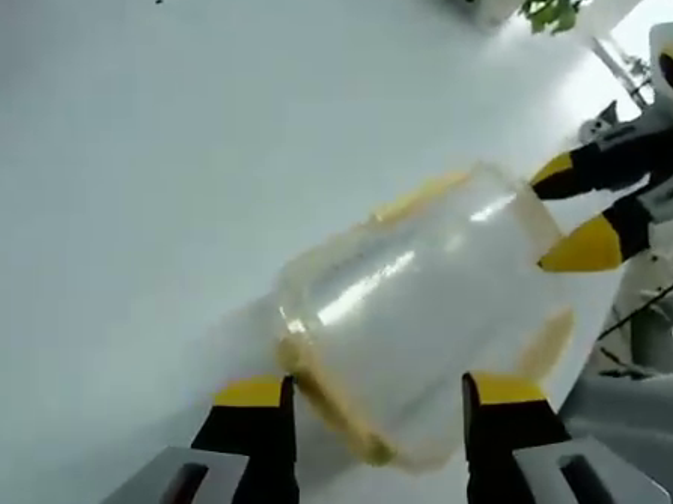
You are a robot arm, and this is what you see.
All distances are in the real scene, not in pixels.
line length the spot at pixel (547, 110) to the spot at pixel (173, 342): 57.5 cm
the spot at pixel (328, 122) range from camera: 24.8 cm
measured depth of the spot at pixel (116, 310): 15.5 cm
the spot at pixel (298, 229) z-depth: 20.8 cm
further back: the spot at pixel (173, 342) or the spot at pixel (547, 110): The spot at pixel (547, 110)
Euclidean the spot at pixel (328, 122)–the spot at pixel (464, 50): 31.0 cm
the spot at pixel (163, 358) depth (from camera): 15.6 cm
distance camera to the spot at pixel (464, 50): 38.5 cm
